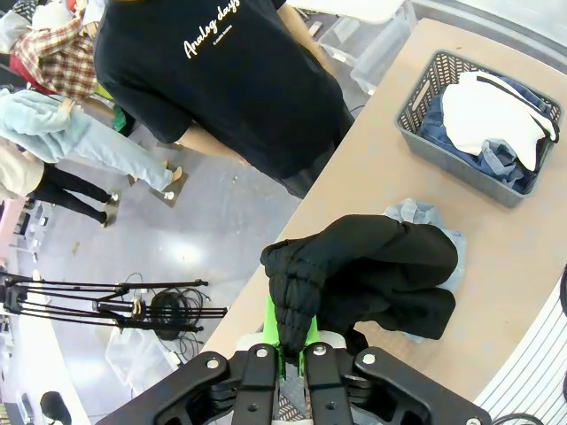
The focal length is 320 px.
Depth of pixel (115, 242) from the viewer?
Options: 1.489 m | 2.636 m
2.636 m
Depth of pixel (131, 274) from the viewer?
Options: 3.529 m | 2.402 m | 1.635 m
2.402 m
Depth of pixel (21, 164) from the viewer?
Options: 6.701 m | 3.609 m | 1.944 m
1.944 m
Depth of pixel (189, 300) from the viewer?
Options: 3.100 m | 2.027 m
2.027 m
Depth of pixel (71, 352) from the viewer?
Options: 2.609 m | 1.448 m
2.609 m
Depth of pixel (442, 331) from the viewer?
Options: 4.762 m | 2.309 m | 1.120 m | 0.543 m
0.543 m
